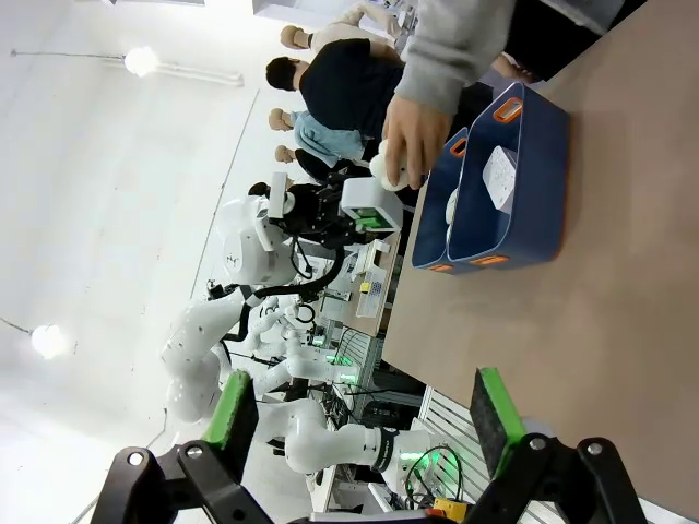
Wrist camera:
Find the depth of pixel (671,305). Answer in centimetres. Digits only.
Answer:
28.8
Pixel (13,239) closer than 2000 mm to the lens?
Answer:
No.
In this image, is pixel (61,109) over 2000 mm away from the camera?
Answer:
Yes.
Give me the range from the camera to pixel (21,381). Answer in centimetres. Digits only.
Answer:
341.4
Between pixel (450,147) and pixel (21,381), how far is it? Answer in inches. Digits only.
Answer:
203.6
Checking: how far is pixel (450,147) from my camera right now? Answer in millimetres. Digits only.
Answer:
829
